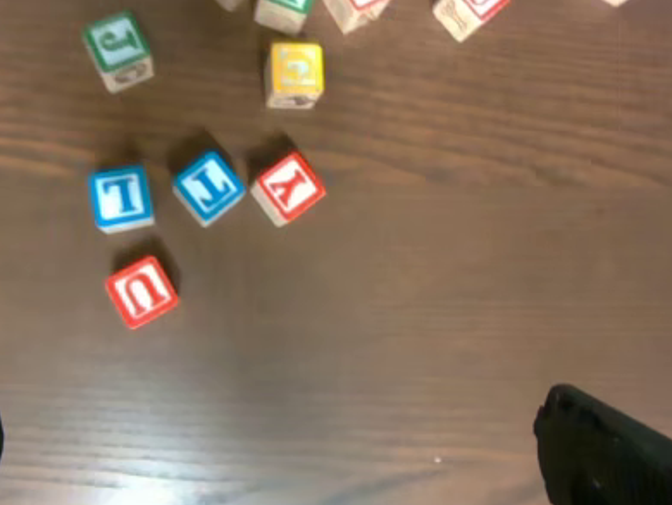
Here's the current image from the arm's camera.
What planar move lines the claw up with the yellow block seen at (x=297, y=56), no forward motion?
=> Right by 19mm, then up by 14mm
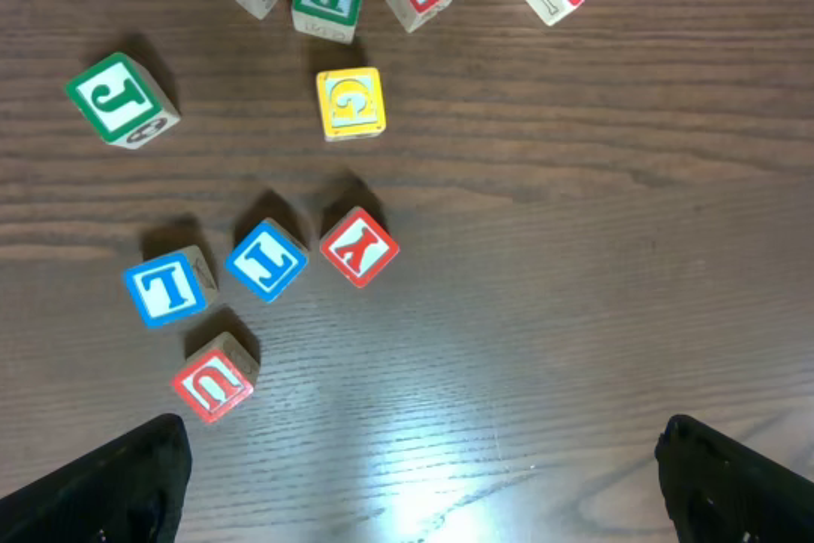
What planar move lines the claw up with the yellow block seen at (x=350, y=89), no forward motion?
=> Left by 33mm, then up by 47mm
